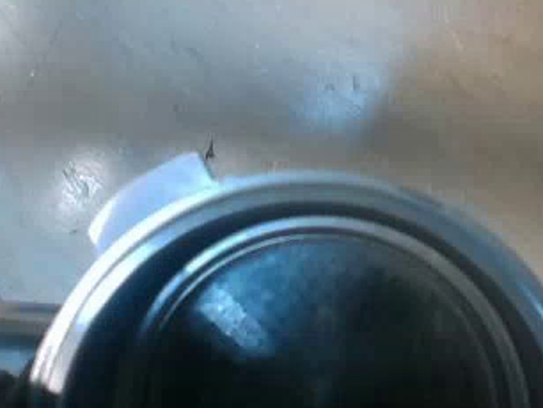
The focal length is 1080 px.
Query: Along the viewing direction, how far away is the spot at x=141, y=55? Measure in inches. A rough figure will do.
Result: 12 in.
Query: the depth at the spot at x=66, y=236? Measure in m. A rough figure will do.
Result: 0.32 m.
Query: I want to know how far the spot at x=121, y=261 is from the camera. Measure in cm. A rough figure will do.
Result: 11 cm.
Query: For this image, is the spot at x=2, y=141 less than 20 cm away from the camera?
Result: Nope.
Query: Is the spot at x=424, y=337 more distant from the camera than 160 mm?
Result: Nope.
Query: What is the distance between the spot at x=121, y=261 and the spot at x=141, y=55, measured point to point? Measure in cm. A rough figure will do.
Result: 20 cm.
